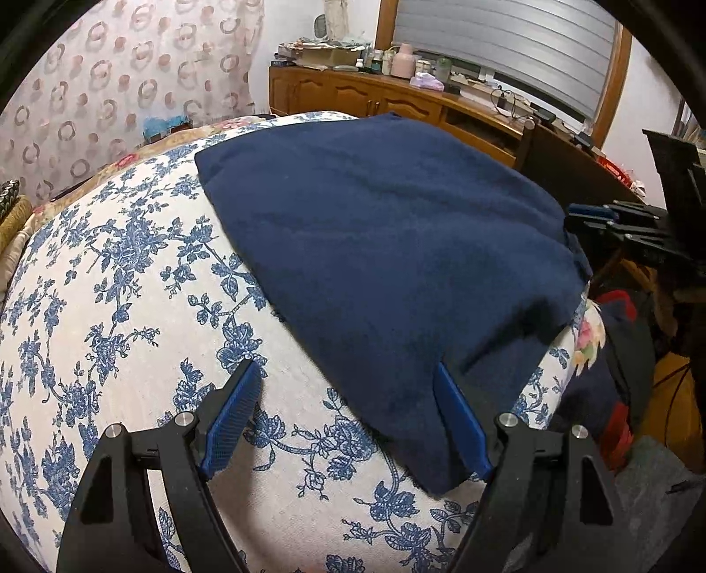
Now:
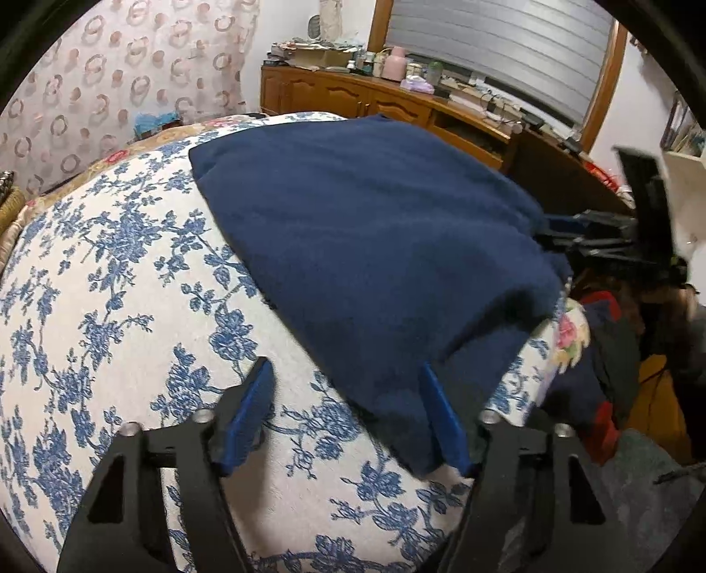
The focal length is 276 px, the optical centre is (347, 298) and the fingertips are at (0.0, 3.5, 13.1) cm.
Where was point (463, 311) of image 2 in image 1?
[483, 322]
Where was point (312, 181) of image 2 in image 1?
[322, 184]
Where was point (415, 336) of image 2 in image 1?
[431, 347]
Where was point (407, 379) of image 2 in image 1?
[423, 393]
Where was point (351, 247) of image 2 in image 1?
[364, 255]
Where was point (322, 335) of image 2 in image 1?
[335, 349]
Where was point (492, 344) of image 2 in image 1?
[512, 355]
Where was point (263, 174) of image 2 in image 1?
[272, 178]
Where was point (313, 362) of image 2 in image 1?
[326, 379]
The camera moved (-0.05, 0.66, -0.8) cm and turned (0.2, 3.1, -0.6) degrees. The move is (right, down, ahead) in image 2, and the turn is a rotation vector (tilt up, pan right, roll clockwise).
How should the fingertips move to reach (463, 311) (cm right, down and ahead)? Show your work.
Same point in image 1: (483, 322)
Lens distortion: too large to triangulate
Depth ≈ 13.9 cm
Right of the camera ≈ 6.3 cm
Down from the camera ≈ 0.7 cm
From the fingertips = (right, down, depth) - fingertips = (6.3, 0.7, 13.9) - (0.0, 3.5, 13.1) = (6.3, -2.8, 0.8) cm
Would the fingertips close on that exact spot? no
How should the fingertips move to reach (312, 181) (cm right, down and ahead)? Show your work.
Same point in image 1: (322, 184)
Lens distortion: small
Without the rotation = (322, 184) rotated by (-0.2, -3.1, 0.6) degrees = (308, 184)
Parallax in x = 308 - 312 = -4 px, too small to triangulate
Depth ≈ 19.9 cm
Right of the camera ≈ -2.7 cm
Down from the camera ≈ -9.1 cm
From the fingertips = (right, down, depth) - fingertips = (-2.7, -9.1, 19.9) - (0.0, 3.5, 13.1) = (-2.7, -12.6, 6.8) cm
Would the fingertips close on that exact spot? no
